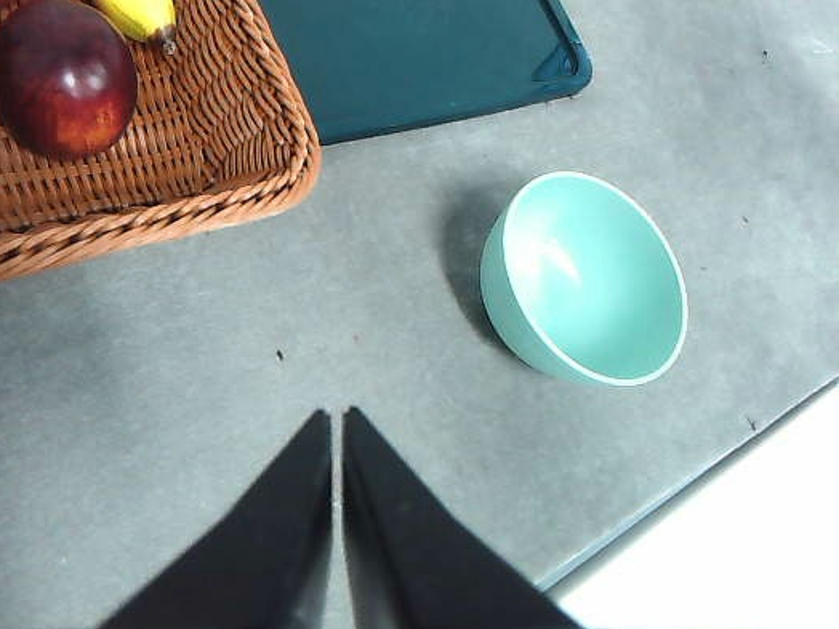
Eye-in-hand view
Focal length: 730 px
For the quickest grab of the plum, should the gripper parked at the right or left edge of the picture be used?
Left
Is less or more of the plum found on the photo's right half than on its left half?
Less
